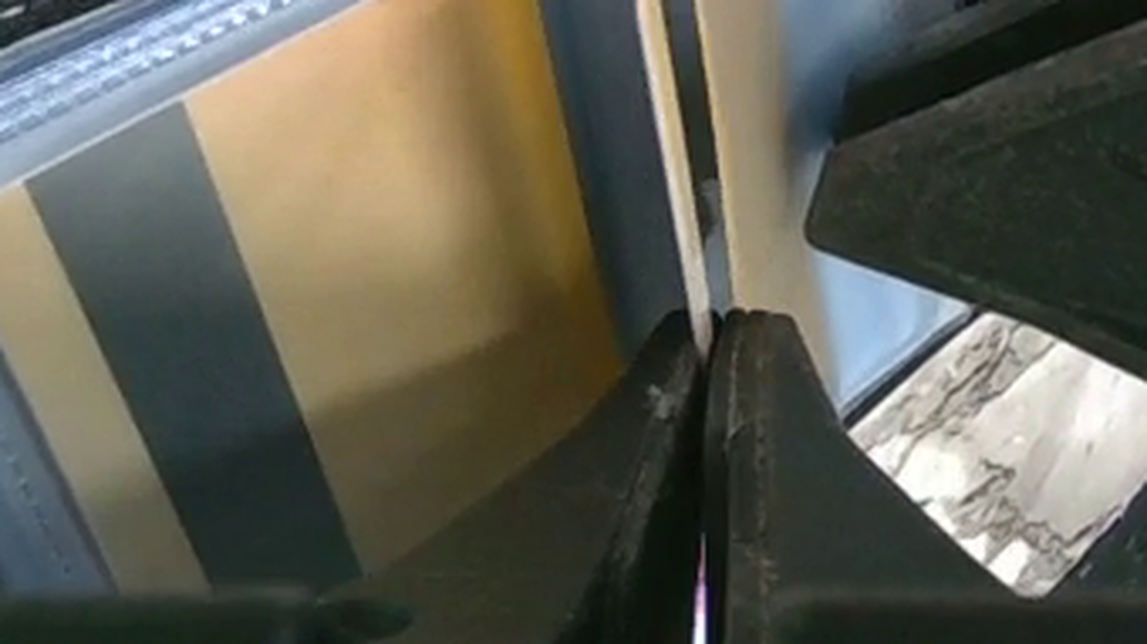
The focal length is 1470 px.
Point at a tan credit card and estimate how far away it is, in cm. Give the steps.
Pixel: (291, 284)
Edge pixels: (49, 444), (574, 182)
Apparent size = √((574 − 49)² + (444 − 182)²) = 587 px
Real size ≈ 5.3 cm
Depth = focal length × real size / apparent size = 1470 × 5.3 / 587 = 13.3 cm
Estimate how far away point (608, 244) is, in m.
0.151
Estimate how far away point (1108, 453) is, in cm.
28.3
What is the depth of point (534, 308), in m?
0.145
